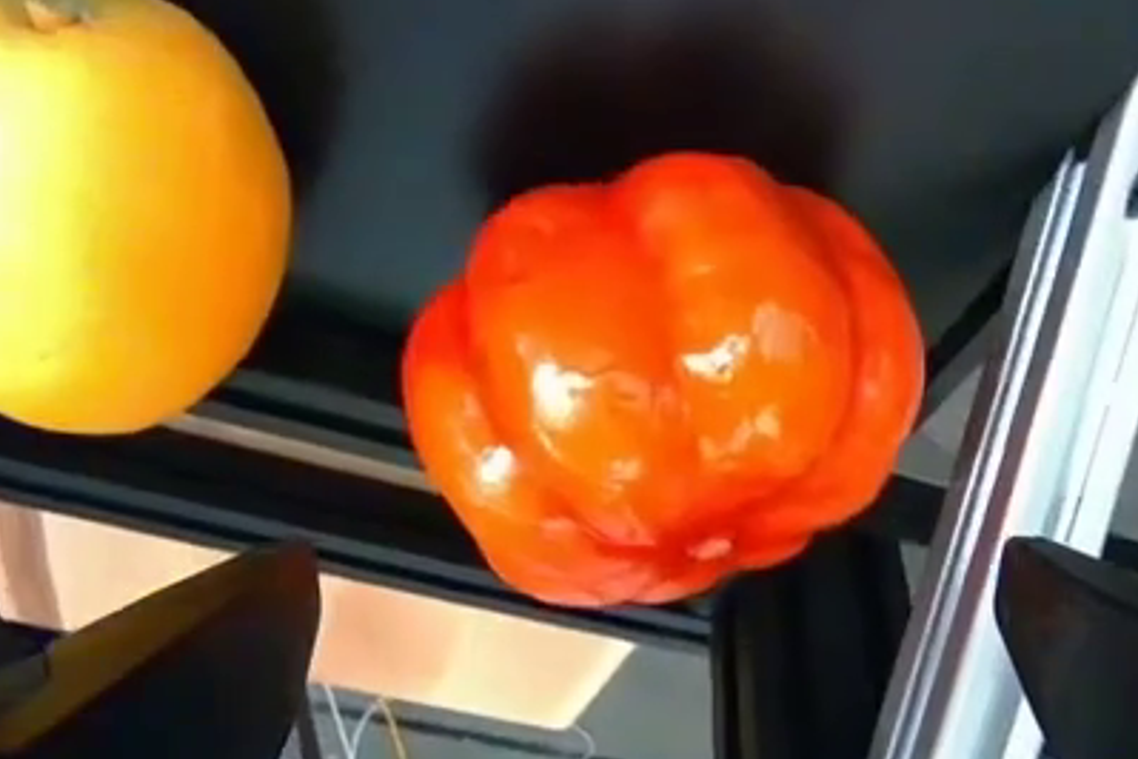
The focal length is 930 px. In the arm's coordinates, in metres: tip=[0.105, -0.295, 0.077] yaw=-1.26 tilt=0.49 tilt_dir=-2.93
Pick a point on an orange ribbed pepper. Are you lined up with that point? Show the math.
Orange ribbed pepper: at (665, 375)
Where the gripper would land: (668, 423)
Offset right in the picture ≈ -0.001 m
Offset up in the picture ≈ 0.004 m
Picture right, in the arm's axes = (cos(yaw), sin(yaw)) = (cos(-1.26), sin(-1.26)) = (0.306, -0.952)
Picture up, in the arm's axes = (-sin(yaw), cos(yaw)) = (0.952, 0.306)
Move = offset right × picture right + offset up × picture up = -0.001 × (0.306, -0.952) + 0.004 × (0.952, 0.306) = (0.004, 0.002) m
Goal = tip + move = (0.105, -0.295) + (0.004, 0.002) = (0.109, -0.293) m
Length of the move = √(0.004² + 0.002²) = 0.004 m
Lined up (within 0.02 m)? 0.004 < 0.02, so yes
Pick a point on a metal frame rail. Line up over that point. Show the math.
Metal frame rail: at (1036, 477)
Where the gripper would land: (668, 423)
Offset right in the picture ≈ 0.058 m
Offset up in the picture ≈ -0.018 m
Picture right, in the arm's axes = (cos(yaw), sin(yaw)) = (cos(-1.26), sin(-1.26)) = (0.306, -0.952)
Picture up, in the arm's axes = (-sin(yaw), cos(yaw)) = (0.952, 0.306)
Move = offset right × picture right + offset up × picture up = 0.058 × (0.306, -0.952) + (-0.018) × (0.952, 0.306) = (0.001, -0.061) m
Goal = tip + move = (0.105, -0.295) + (0.001, -0.061) = (0.106, -0.356) m
Length of the move = √(0.001² + (-0.061)²) = 0.061 m
Already lined up (within 0.02 m)? 0.061 ≥ 0.02, so no
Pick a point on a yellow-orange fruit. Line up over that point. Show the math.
Yellow-orange fruit: at (75, 201)
Where the gripper would land: (668, 423)
Offset right in the picture ≈ -0.080 m
Offset up in the picture ≈ 0.023 m
Picture right, in the arm's axes = (cos(yaw), sin(yaw)) = (cos(-1.26), sin(-1.26)) = (0.306, -0.952)
Picture up, in the arm's axes = (-sin(yaw), cos(yaw)) = (0.952, 0.306)
Move = offset right × picture right + offset up × picture up = -0.080 × (0.306, -0.952) + 0.023 × (0.952, 0.306) = (-0.003, 0.083) m
Goal = tip + move = (0.105, -0.295) + (-0.003, 0.083) = (0.102, -0.212) m
Length of the move = √((-0.003)² + 0.083²) = 0.083 m
Already lined up (within 0.02 m)? 0.083 ≥ 0.02, so no
